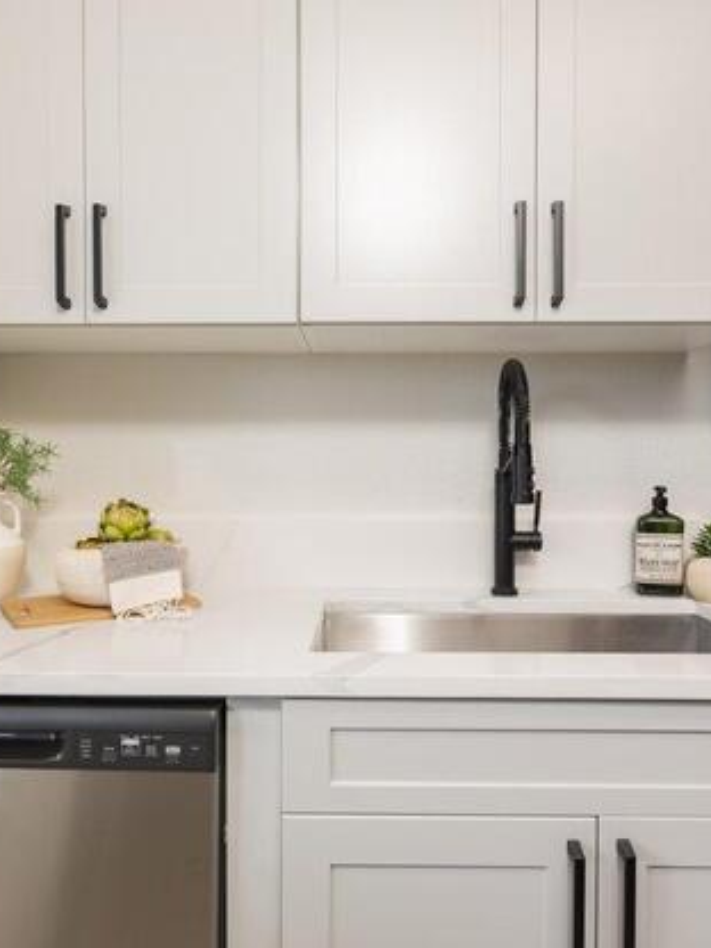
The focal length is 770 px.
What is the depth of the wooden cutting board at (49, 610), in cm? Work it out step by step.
Endpoints: (1, 613), (110, 609)
Physical size: about 19.5 cm
Size in the image = sqrt((110 - 1)^2 + (613 - 609)^2) = 109 px
Depth = focal length * physical size / size in the image = 770 * 19.5 / 109 = 137.8 cm
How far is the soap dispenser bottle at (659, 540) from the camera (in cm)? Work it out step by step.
Endpoints: (659, 485), (659, 595)
Physical size: about 22.6 cm
Size in the image = 595 - 485 = 110 px
Depth = focal length * physical size / size in the image = 770 * 22.6 / 110 = 158.2 cm
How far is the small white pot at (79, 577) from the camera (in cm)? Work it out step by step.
Endpoints: (83, 548), (83, 605)
Physical size: about 10.5 cm
Size in the image = 605 - 548 = 57 px
Depth = focal length * physical size / size in the image = 770 * 10.5 / 57 = 141.8 cm
